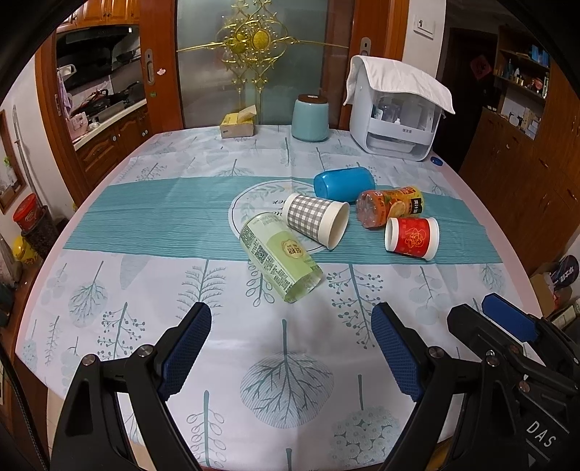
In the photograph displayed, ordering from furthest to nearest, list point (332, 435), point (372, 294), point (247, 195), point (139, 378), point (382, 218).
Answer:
point (247, 195) → point (382, 218) → point (372, 294) → point (332, 435) → point (139, 378)

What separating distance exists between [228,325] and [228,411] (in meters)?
0.10

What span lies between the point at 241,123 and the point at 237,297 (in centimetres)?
54.1

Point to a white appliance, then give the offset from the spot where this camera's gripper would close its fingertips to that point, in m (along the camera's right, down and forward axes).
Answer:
[394, 108], offset (0.296, -0.417, 0.353)

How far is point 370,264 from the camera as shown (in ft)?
1.06

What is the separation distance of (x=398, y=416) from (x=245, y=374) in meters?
0.18

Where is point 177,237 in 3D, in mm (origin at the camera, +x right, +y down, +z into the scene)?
(-183, -13, 335)

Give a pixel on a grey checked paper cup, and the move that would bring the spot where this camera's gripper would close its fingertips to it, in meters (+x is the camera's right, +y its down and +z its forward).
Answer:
[314, 221], offset (0.036, -0.069, 0.174)

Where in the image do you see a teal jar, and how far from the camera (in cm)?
(310, 118), 55.6 cm

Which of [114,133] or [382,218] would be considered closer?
[382,218]

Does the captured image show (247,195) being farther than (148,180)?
No

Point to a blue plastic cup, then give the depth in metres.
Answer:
[343, 183], 0.375 metres

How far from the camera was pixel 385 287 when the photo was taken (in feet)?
0.97

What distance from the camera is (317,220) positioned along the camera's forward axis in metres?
0.30

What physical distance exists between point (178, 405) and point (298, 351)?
15.2cm

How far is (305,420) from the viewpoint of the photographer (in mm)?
178

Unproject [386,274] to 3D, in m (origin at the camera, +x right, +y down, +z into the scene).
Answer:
(0.147, 0.043, 0.310)

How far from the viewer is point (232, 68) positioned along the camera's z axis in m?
0.58

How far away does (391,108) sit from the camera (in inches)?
19.12

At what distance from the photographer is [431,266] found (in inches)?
12.71

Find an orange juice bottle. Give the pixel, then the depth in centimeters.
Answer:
(390, 206), 33.7 centimeters

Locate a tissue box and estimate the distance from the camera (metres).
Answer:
(237,125), 0.589 metres

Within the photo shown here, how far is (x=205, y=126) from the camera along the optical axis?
72.8 cm
